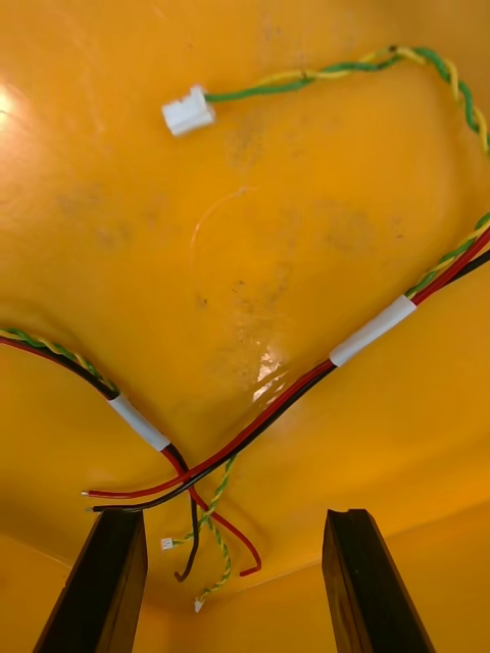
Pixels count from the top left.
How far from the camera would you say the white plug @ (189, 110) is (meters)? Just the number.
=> 0.072
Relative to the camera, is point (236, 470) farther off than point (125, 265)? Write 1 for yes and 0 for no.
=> 1
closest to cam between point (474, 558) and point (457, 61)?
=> point (457, 61)
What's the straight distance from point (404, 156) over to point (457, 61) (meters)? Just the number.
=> 0.017
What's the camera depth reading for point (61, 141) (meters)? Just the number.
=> 0.076
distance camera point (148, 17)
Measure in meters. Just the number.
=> 0.066
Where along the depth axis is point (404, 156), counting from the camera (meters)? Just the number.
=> 0.079
